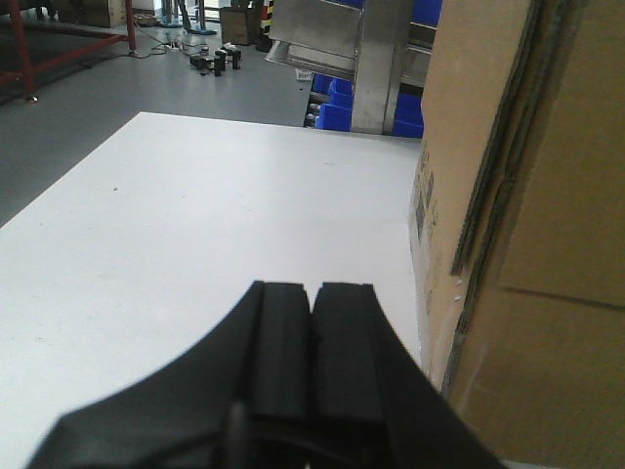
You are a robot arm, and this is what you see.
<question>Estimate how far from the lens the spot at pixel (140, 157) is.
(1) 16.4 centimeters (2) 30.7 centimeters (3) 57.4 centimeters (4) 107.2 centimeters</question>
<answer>(3) 57.4 centimeters</answer>
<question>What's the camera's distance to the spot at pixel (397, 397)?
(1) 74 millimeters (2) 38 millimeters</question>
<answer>(1) 74 millimeters</answer>
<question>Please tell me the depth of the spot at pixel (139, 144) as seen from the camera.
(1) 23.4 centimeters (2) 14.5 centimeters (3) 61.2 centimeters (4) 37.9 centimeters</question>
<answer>(3) 61.2 centimeters</answer>
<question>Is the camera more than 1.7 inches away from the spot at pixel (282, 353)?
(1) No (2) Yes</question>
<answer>(2) Yes</answer>
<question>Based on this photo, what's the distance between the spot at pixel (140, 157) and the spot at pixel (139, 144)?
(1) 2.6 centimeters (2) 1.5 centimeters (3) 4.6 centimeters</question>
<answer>(3) 4.6 centimeters</answer>
